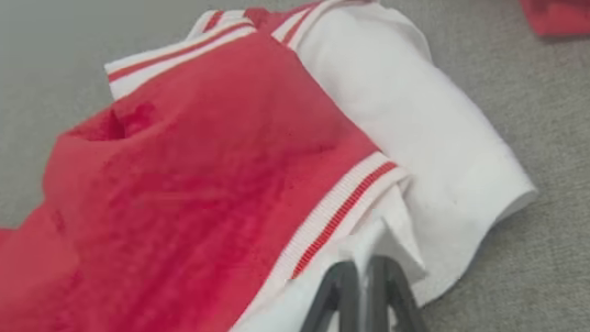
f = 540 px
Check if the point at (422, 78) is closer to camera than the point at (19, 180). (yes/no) yes
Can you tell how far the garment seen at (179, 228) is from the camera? Estimated at 17.0 centimeters.
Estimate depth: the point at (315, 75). 18.6 centimeters from the camera.
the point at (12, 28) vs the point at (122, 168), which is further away Farther: the point at (12, 28)
